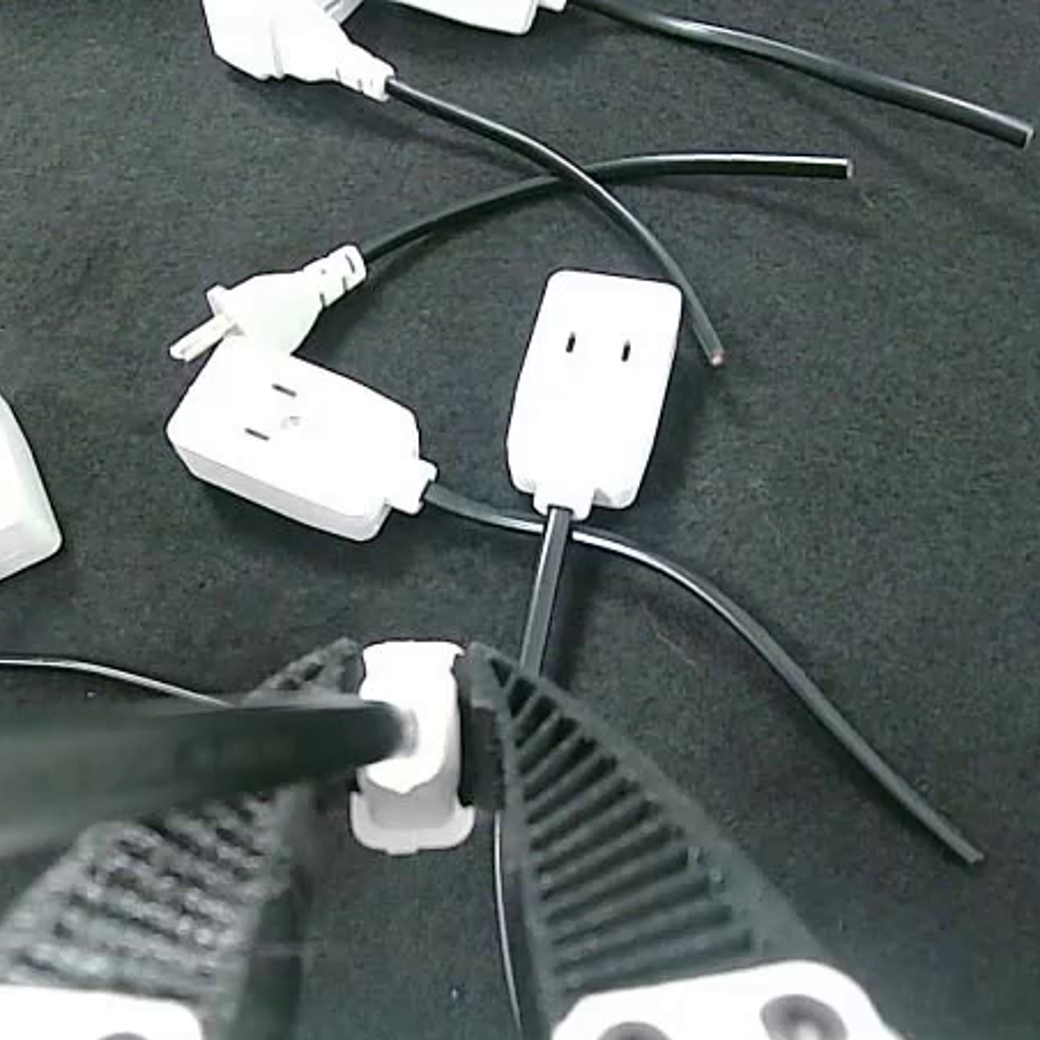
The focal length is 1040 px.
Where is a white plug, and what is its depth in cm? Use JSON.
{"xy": [417, 760], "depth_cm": 12.2}
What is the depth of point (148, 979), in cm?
8.0
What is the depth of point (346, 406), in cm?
22.1
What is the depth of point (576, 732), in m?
0.112
